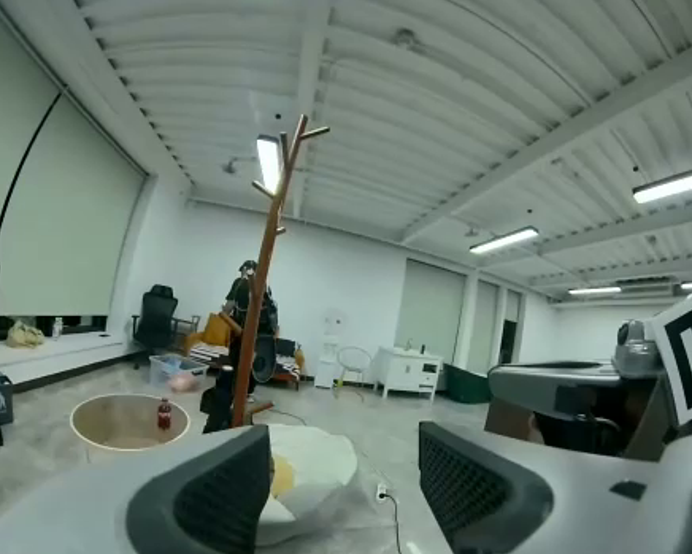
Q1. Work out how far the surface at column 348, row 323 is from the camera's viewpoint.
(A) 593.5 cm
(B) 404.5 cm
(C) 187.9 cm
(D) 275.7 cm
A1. B

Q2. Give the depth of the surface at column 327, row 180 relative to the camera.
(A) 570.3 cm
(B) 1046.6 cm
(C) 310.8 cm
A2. C

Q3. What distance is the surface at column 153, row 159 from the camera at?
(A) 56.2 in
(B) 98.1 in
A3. B

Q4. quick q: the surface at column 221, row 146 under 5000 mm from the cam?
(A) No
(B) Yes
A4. B

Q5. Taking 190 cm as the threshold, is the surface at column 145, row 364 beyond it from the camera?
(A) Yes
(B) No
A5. A

